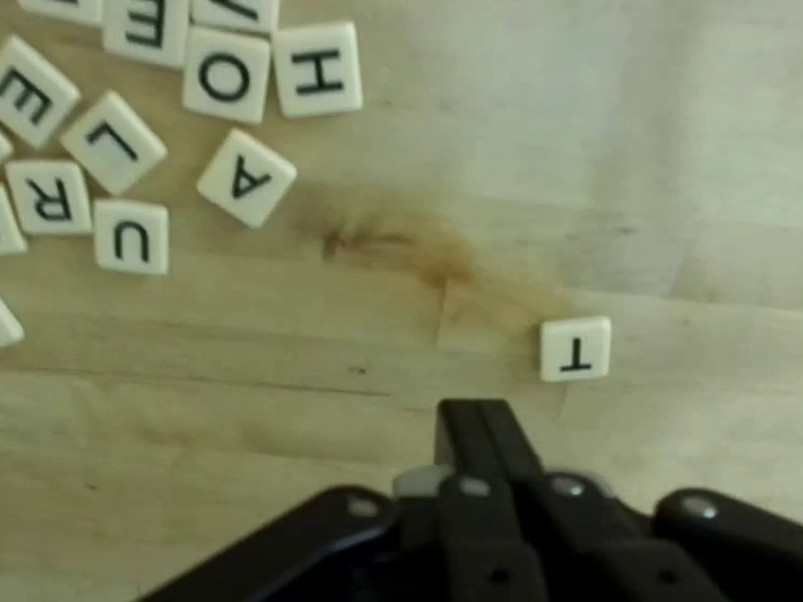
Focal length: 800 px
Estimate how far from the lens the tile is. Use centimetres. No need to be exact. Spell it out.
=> twenty centimetres
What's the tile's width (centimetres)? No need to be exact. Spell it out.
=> two centimetres
